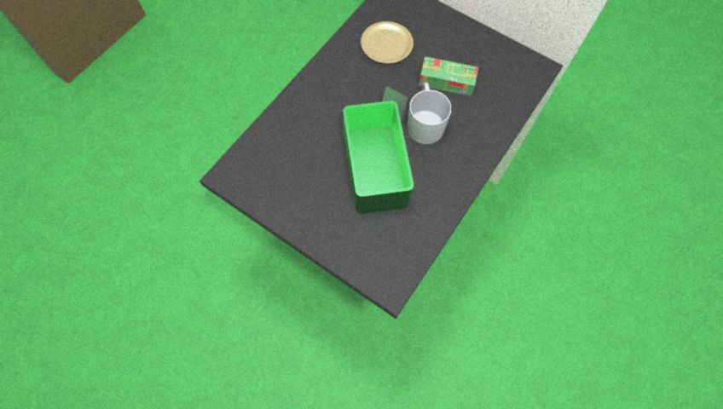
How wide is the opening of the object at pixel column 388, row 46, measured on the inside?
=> 12.7 cm
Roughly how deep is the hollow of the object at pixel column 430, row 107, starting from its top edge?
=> 8.0 cm
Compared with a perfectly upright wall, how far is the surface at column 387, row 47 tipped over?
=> 90°
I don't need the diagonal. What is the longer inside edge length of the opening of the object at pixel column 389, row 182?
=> 21.1 cm
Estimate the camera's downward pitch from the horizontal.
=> 67°
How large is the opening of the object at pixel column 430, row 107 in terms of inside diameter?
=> 9.0 cm
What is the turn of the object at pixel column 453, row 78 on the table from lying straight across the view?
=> 13°
